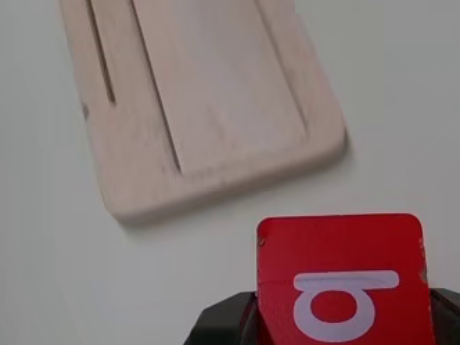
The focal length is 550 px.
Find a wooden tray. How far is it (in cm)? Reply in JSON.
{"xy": [207, 97], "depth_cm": 14.6}
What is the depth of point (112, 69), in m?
0.150
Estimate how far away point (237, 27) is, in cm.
15.3
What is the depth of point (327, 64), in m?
0.154
